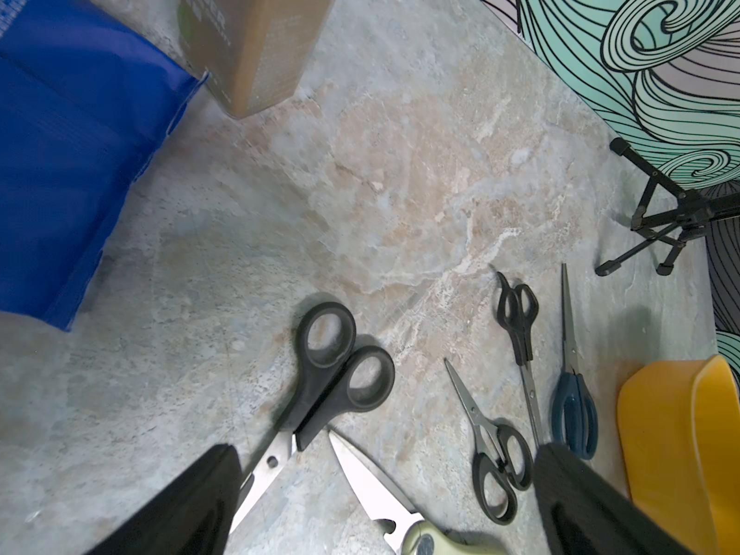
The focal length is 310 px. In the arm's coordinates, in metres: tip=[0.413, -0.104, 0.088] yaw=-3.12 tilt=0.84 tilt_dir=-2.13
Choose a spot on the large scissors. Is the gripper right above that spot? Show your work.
Large scissors: pixel (326, 396)
Where the gripper would land: (310, 417)
Offset right in the picture ≈ 0.008 m
Offset up in the picture ≈ 0.009 m
Picture right, in the arm's axes = (cos(yaw), sin(yaw)) = (cos(-3.12), sin(-3.12)) = (-1.000, -0.022)
Picture up, in the arm's axes = (-sin(yaw), cos(yaw)) = (0.022, -1.000)
Move = offset right × picture right + offset up × picture up = 0.008 × (-1.000, -0.022) + 0.009 × (0.022, -1.000) = (-0.008, -0.009) m
New position = tip + move = (0.413, -0.104) + (-0.008, -0.009) = (0.405, -0.113) m
Length of the move = √((-0.008)² + (-0.009)²) = 0.012 m
Lined up (within 0.02 m)? 0.012 < 0.02, so yes
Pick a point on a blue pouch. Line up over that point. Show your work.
Blue pouch: pixel (67, 97)
Where the gripper would land: (310, 417)
Offset right in the picture ≈ -0.101 m
Offset up in the picture ≈ 0.113 m
Picture right, in the arm's axes = (cos(yaw), sin(yaw)) = (cos(-3.12), sin(-3.12)) = (-1.000, -0.022)
Picture up, in the arm's axes = (-sin(yaw), cos(yaw)) = (0.022, -1.000)
Move = offset right × picture right + offset up × picture up = -0.101 × (-1.000, -0.022) + 0.113 × (0.022, -1.000) = (0.103, -0.111) m
New position = tip + move = (0.413, -0.104) + (0.103, -0.111) = (0.516, -0.215) m
Length of the move = √(0.103² + (-0.111)²) = 0.151 m
Already lined up (within 0.02 m)? 0.151 ≥ 0.02, so no
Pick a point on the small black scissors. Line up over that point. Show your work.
Small black scissors: pixel (492, 461)
Where the gripper would land: (310, 417)
Offset right in the picture ≈ 0.140 m
Offset up in the picture ≈ -0.043 m
Picture right, in the arm's axes = (cos(yaw), sin(yaw)) = (cos(-3.12), sin(-3.12)) = (-1.000, -0.022)
Picture up, in the arm's axes = (-sin(yaw), cos(yaw)) = (0.022, -1.000)
Move = offset right × picture right + offset up × picture up = 0.140 × (-1.000, -0.022) + (-0.043) × (0.022, -1.000) = (-0.141, 0.040) m
New position = tip + move = (0.413, -0.104) + (-0.141, 0.040) = (0.272, -0.064) m
Length of the move = √((-0.141)² + 0.040²) = 0.147 m
Already lined up (within 0.02 m)? 0.147 ≥ 0.02, so no
